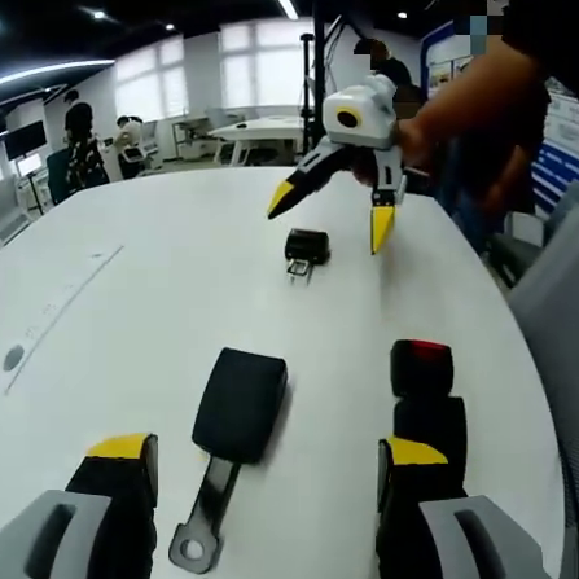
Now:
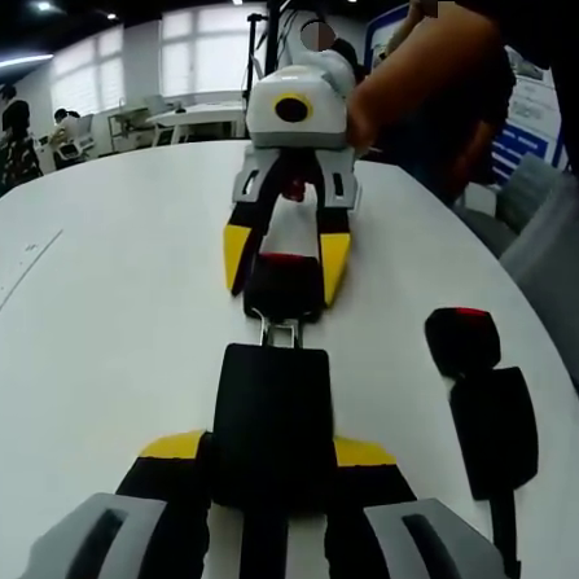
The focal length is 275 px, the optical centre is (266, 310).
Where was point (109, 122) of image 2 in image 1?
[173, 129]
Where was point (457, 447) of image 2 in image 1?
hidden
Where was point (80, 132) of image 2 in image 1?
[144, 137]
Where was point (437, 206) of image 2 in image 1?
[460, 239]
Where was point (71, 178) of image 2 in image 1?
[137, 189]
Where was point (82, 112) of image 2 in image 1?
[145, 117]
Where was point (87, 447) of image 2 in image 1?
[127, 402]
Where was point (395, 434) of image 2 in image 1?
[339, 430]
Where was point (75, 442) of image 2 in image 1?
[119, 398]
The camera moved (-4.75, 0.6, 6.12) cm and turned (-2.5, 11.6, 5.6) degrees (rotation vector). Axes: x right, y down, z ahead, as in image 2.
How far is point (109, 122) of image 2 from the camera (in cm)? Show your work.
In image 1: (173, 129)
Lens distortion: too large to triangulate
Estimated depth ≈ 289.2 cm
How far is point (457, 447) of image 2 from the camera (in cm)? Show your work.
In image 1: hidden, so can't triangulate
Estimated depth ≈ 11.5 cm
